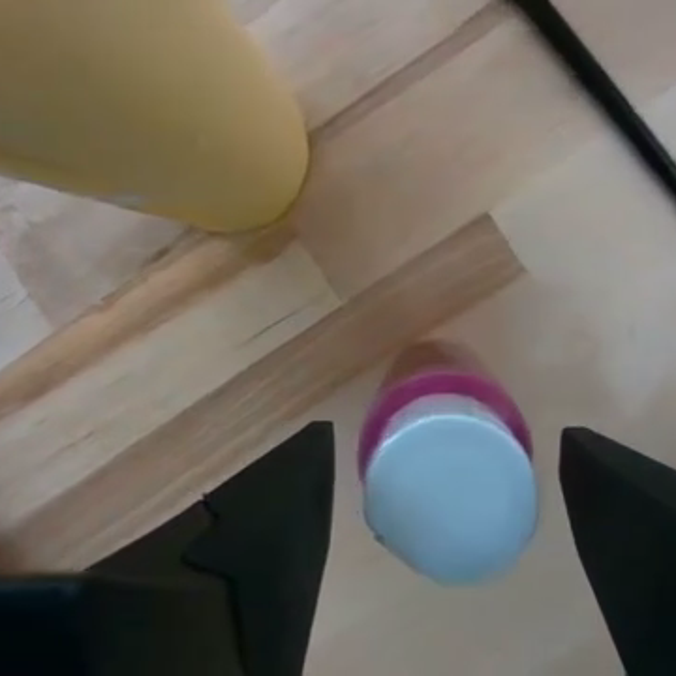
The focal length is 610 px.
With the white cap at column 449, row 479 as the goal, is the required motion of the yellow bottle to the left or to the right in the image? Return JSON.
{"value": "right"}

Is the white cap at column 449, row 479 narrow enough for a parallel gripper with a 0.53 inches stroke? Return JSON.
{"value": false}

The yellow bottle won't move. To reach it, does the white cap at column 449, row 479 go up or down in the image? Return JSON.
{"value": "up"}

